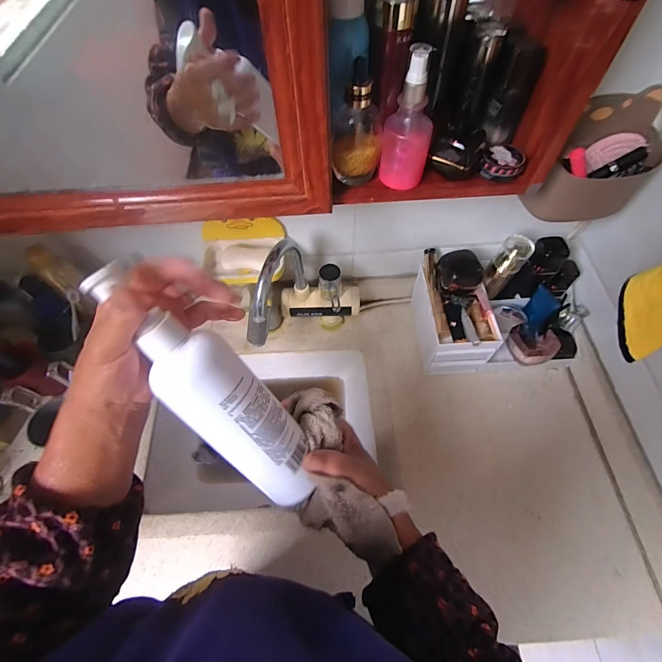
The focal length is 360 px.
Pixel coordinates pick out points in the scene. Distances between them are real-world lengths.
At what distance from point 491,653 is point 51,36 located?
155.8cm

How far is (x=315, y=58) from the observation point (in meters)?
0.291

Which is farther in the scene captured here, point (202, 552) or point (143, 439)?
point (143, 439)

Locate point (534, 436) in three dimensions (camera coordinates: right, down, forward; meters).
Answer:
(0.359, 0.186, 0.629)

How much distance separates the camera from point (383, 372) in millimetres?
696

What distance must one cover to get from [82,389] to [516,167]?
48.6 centimetres

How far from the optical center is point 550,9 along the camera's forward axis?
1.223 ft

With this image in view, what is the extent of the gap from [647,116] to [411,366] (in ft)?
1.634

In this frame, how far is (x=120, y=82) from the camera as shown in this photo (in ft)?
4.230

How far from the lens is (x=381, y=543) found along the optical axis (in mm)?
356

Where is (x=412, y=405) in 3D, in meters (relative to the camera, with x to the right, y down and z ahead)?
(0.149, 0.137, 0.653)

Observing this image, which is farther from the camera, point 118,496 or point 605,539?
point 605,539

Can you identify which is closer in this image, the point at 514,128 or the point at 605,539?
the point at 514,128

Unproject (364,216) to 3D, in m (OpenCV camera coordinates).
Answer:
(0.057, -0.195, 0.604)

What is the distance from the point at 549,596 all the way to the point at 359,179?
0.630 m

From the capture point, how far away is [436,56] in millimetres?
368

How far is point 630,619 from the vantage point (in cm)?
49.8

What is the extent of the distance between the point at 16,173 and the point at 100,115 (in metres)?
0.416

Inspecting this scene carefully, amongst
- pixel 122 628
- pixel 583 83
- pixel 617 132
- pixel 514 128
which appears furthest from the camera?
pixel 617 132

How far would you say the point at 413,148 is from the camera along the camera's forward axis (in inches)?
15.43

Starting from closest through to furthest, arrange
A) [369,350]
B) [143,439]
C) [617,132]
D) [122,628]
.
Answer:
[122,628] → [617,132] → [143,439] → [369,350]

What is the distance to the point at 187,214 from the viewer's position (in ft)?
1.381

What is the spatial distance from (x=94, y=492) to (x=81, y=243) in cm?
48.3
